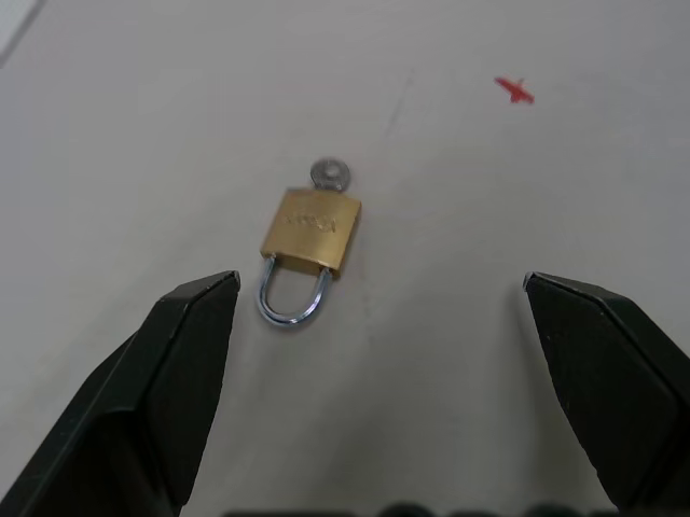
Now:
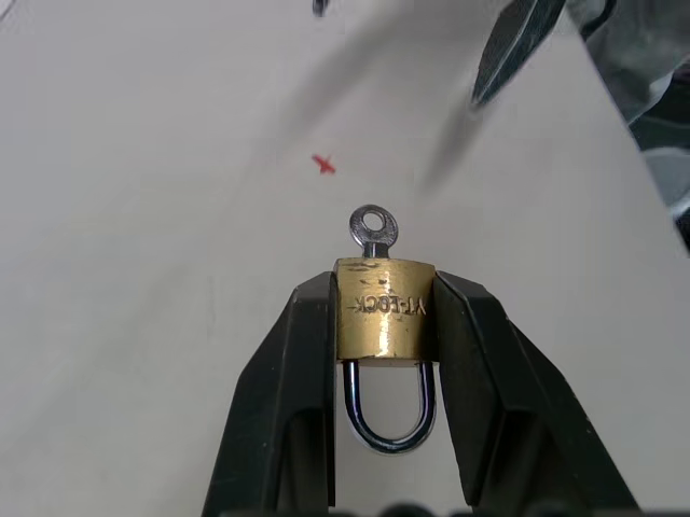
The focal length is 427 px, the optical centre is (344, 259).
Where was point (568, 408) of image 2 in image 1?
on the gripper
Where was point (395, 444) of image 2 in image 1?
on the gripper
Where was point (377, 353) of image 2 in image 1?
moved
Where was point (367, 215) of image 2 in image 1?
moved
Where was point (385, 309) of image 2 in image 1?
moved
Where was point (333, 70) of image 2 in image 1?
out of view
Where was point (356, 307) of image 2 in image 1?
moved
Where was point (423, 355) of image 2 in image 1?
on the gripper
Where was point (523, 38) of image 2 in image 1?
out of view
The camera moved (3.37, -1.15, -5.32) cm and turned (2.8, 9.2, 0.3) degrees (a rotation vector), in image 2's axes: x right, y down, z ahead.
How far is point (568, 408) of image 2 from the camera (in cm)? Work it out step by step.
In image 1: it moves with the camera, so can't triangulate
Depth by eye ≈ 6.3 cm
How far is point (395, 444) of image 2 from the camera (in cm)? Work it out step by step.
In image 1: it moves with the camera, so can't triangulate
Depth by eye ≈ 9.2 cm
